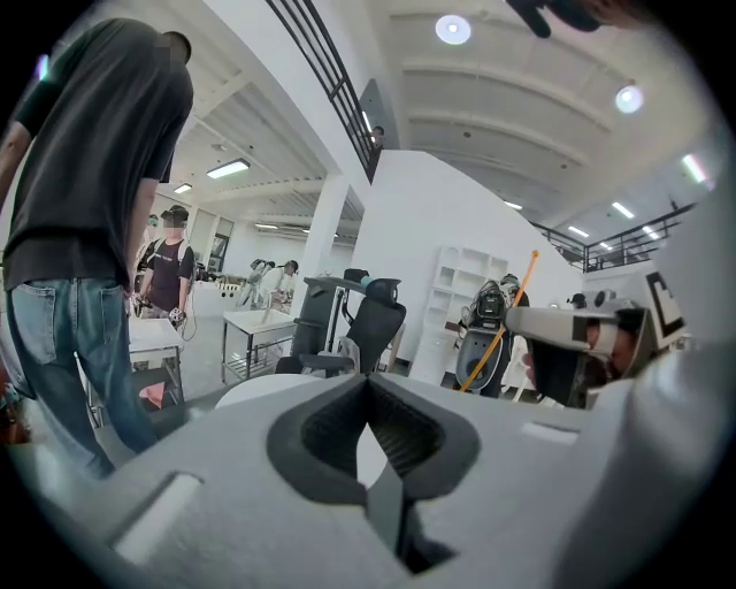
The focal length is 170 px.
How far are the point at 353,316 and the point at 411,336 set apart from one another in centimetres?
143.5

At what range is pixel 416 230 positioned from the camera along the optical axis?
258.4 cm

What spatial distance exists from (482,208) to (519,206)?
6.020 metres

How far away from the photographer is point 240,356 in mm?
1982

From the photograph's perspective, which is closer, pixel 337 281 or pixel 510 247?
pixel 337 281

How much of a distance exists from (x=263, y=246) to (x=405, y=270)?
4.662 metres

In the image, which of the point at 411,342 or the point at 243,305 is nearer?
the point at 411,342

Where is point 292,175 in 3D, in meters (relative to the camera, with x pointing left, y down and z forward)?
(1.290, -2.006, 2.519)

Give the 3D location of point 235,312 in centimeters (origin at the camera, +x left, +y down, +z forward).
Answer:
(141.2, 21.6, 158.3)

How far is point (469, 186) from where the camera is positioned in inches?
94.69

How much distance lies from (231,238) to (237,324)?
5.570m

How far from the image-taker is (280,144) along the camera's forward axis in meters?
1.721

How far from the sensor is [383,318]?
3.362ft

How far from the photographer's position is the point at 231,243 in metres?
5.017

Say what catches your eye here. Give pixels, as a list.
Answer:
- stick [501, 329]

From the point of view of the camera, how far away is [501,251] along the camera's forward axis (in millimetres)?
2263

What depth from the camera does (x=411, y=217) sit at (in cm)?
261.9
